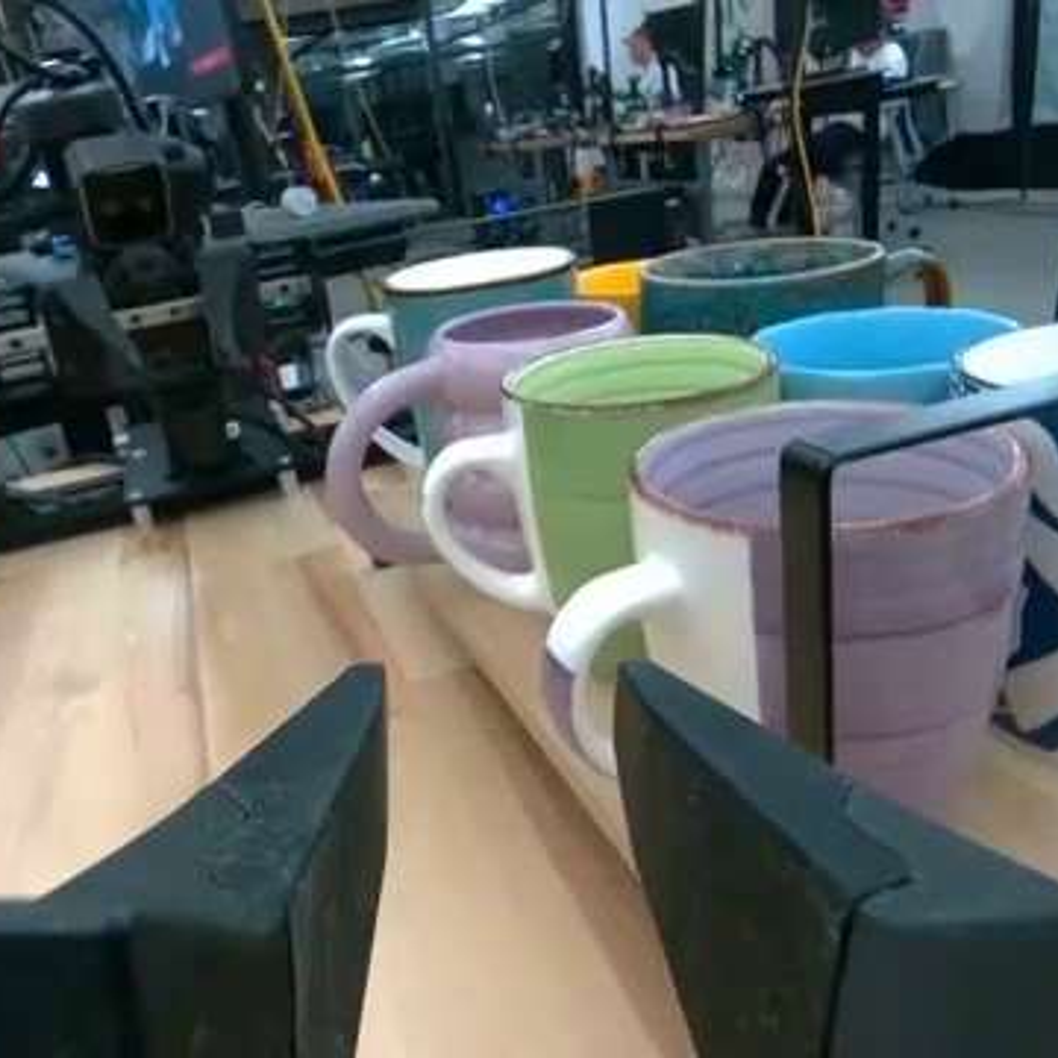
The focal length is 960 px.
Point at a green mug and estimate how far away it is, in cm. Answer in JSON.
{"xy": [589, 436], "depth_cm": 28.0}
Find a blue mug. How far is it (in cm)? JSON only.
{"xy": [877, 339], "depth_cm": 35.8}
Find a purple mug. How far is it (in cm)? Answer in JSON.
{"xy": [465, 351], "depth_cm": 36.6}
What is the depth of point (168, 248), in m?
0.509
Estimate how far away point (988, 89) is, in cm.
449.9
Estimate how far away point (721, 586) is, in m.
0.201
